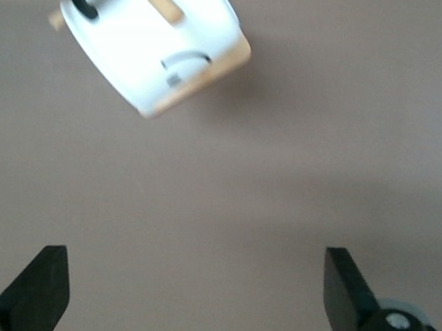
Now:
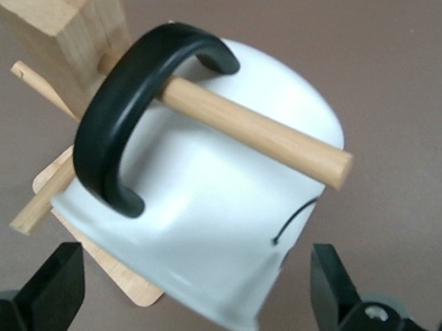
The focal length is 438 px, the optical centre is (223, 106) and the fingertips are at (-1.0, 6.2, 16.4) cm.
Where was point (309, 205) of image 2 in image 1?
[201, 57]
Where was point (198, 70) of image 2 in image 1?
out of view
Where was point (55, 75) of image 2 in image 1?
out of view
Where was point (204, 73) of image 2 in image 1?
out of view
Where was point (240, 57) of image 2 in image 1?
out of view
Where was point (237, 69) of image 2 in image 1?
out of view
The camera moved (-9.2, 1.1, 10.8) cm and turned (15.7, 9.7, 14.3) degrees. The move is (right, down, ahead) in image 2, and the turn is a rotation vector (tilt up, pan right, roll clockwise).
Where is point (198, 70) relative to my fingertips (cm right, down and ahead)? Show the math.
In image 1: out of view, so can't triangulate
Depth by eye ≈ 14.9 cm
Right of the camera = (x - centre x) * depth / focal length = (198 - 223) * 14.9 / 438 = -0.9 cm
Down from the camera = (y - centre y) * depth / focal length = (70 - 106) * 14.9 / 438 = -1.2 cm
Offset = (right, down, depth) - fingertips = (-0.9, -1.2, 14.9) - (-1.0, 6.2, 16.4) = (0.1, -7.4, -1.5) cm
Between the fingers? no
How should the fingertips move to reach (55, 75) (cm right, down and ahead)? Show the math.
In image 1: out of view, so can't triangulate
Depth by eye ≈ 14.8 cm
Right of the camera = (x - centre x) * depth / focal length = (55 - 223) * 14.8 / 438 = -5.7 cm
Down from the camera = (y - centre y) * depth / focal length = (75 - 106) * 14.8 / 438 = -1.0 cm
Offset = (right, down, depth) - fingertips = (-5.7, -1.0, 14.8) - (-1.0, 6.2, 16.4) = (-4.7, -7.2, -1.6) cm
Between the fingers? no
